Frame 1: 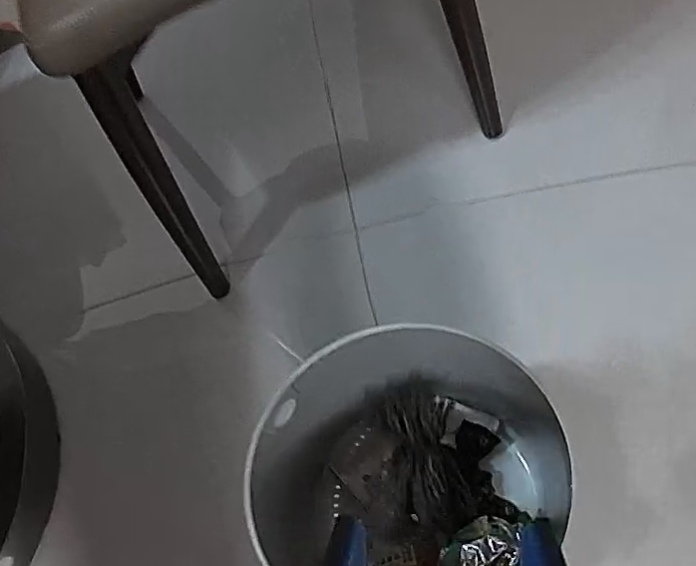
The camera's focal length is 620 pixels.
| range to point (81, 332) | 847 millimetres |
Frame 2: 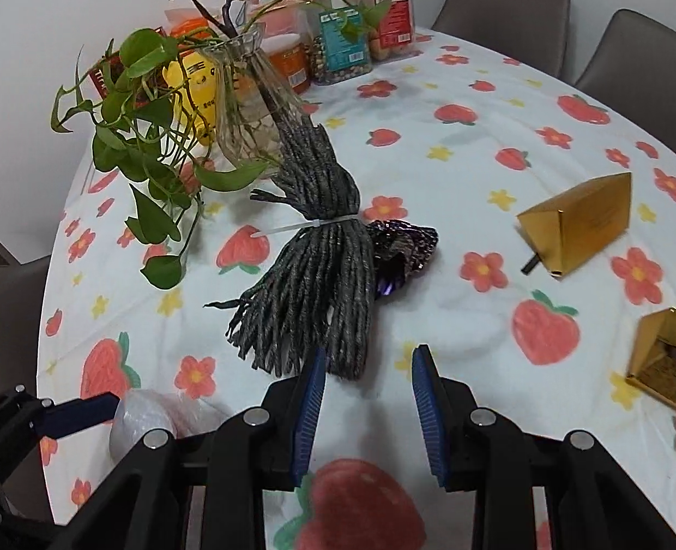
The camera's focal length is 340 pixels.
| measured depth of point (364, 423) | 180 millimetres |
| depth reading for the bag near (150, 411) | 135 millimetres |
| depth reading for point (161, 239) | 244 millimetres |
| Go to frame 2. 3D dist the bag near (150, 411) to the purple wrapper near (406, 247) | 168 millimetres |
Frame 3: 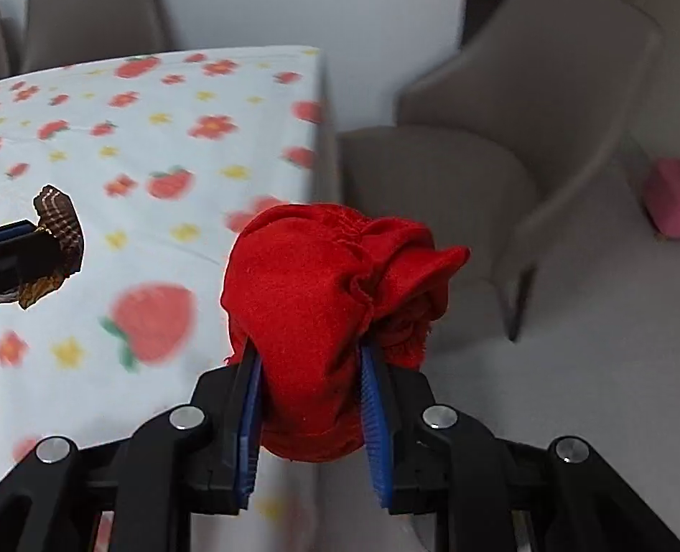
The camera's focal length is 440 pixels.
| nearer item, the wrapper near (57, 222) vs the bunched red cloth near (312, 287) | the bunched red cloth |
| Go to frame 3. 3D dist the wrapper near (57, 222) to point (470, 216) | 771 millimetres |
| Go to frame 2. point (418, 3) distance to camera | 748 millimetres |
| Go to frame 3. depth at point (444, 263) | 120 millimetres |
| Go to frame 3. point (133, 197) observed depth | 422 millimetres |
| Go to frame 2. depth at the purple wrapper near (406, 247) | 195 millimetres |
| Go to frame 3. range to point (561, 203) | 673 millimetres |
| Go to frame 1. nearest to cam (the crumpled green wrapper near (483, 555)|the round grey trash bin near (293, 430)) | the round grey trash bin |
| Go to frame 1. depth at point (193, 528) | 689 millimetres |
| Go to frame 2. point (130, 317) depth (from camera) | 261 millimetres |
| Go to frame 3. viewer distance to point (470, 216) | 824 millimetres |
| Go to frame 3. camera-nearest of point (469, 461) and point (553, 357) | point (469, 461) |
